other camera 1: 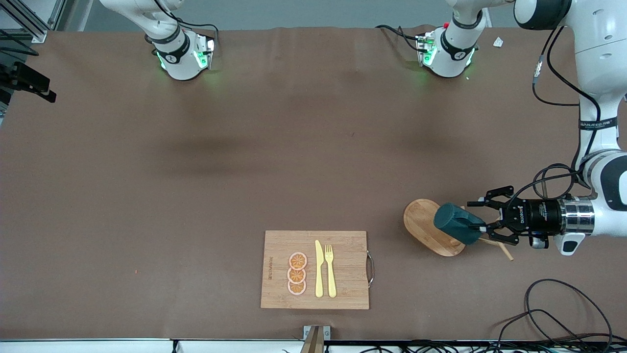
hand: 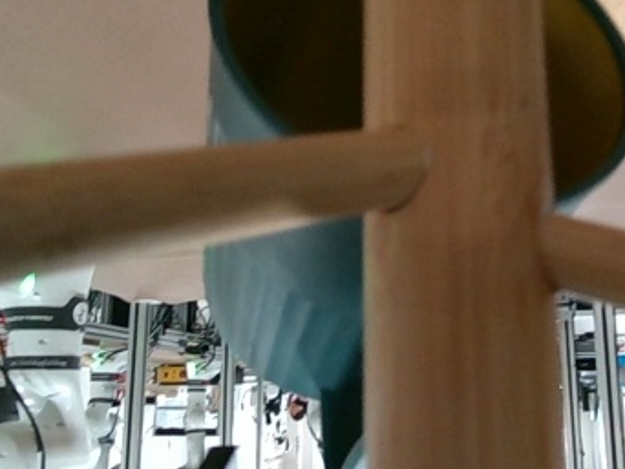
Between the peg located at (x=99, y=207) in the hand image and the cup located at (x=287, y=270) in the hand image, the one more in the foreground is the peg.
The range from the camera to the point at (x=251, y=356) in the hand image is 15.3 cm.
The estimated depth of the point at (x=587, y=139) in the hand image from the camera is 13.2 cm.
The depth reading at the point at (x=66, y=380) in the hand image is 114.4 cm.
